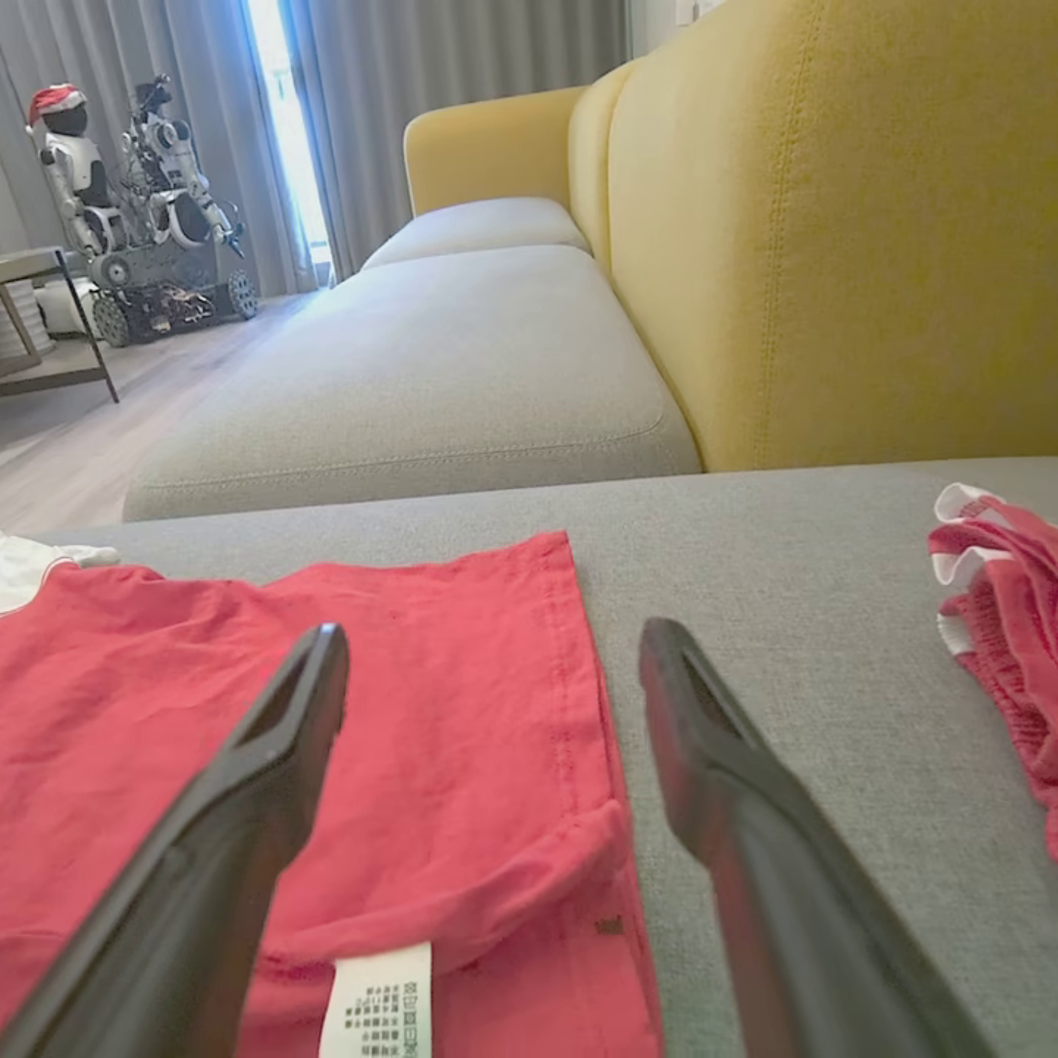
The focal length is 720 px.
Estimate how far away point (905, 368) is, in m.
0.537
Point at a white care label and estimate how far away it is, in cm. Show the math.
Pixel: (381, 986)
Endpoints: (329, 1000), (429, 1000)
Span in pixels = 429 − 329 = 100 px
True span ≈ 2.5 cm
Distance = focal length × true span / span in pixels = 720 × 2.5 / 100 = 18.0 cm
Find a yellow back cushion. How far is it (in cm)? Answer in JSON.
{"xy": [902, 163], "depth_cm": 46.8}
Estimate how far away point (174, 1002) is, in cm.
6.0
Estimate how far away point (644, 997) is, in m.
0.184
